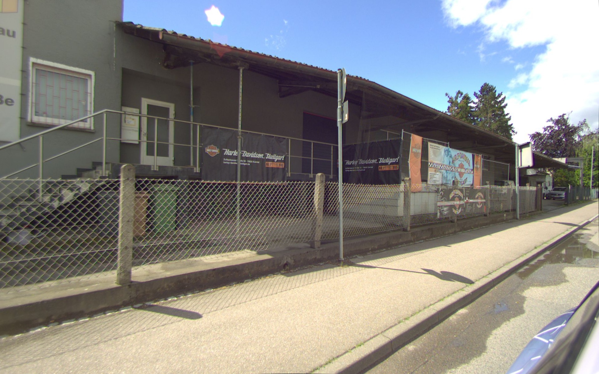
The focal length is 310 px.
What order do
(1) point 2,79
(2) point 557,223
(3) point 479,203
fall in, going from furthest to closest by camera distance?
(2) point 557,223 → (3) point 479,203 → (1) point 2,79

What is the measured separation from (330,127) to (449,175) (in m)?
5.21

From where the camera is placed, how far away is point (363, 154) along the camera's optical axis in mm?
10272

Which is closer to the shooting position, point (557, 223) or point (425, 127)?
point (557, 223)

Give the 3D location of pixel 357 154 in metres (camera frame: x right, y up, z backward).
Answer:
(2.07, 0.92, -10.26)

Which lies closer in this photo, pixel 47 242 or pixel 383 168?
pixel 47 242

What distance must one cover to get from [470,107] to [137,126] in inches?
2691

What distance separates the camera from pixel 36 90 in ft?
23.0

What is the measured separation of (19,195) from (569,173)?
73837 mm

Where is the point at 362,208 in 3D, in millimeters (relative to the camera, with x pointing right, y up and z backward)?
(2251, -795, -10375)

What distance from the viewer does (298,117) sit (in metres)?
12.1

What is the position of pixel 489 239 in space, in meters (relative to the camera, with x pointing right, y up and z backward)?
(5.04, -1.41, -8.07)

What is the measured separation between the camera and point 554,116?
6674 cm

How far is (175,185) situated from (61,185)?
2654 millimetres

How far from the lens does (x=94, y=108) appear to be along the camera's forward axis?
300 inches

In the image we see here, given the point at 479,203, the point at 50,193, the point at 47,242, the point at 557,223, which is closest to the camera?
the point at 47,242

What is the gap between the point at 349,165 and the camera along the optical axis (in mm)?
10724

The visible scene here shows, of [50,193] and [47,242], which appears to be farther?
[50,193]

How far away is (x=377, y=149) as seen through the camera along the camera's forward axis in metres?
9.88

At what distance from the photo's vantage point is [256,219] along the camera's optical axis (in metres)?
9.45

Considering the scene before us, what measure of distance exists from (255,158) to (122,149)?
142 inches

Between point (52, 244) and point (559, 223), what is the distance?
16.3m

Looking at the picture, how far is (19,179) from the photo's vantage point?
6703mm
